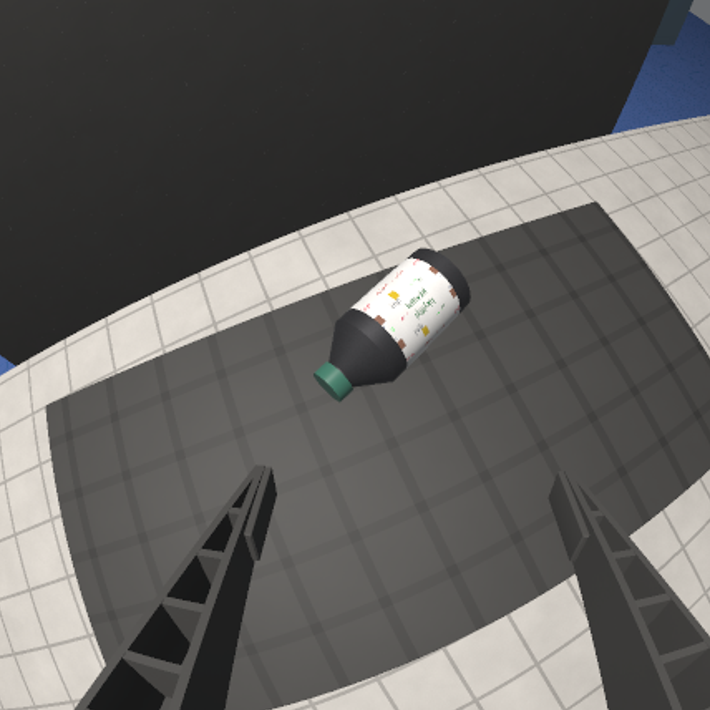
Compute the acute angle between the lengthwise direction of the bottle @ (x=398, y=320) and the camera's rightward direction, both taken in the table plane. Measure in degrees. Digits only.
46
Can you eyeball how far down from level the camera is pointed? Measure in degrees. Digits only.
66
